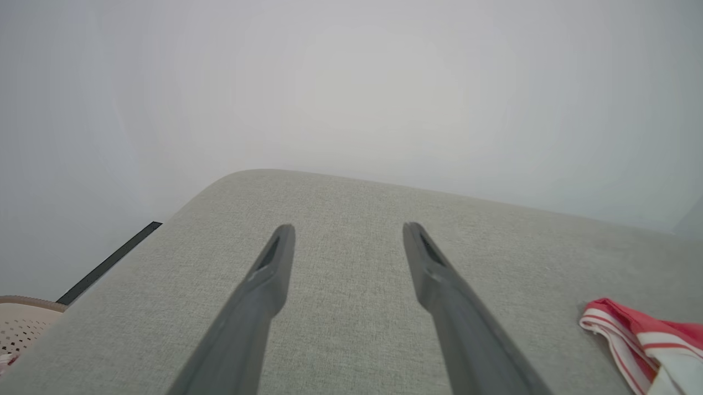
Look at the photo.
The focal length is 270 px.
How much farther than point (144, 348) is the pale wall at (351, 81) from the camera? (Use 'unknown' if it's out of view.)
327 millimetres more distance.
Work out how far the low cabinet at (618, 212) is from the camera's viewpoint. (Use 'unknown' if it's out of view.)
unknown
